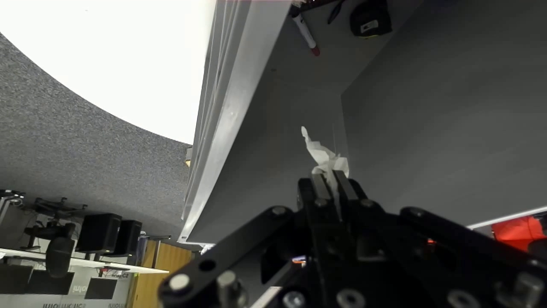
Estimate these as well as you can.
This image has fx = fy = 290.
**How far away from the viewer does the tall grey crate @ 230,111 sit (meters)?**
0.170 meters

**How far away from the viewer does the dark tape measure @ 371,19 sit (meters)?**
0.565 meters

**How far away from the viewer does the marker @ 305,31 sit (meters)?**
0.617 meters

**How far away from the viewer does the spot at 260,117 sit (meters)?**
0.703 meters

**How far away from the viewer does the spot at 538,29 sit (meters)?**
0.367 meters

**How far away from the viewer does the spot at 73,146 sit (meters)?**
2.675 meters

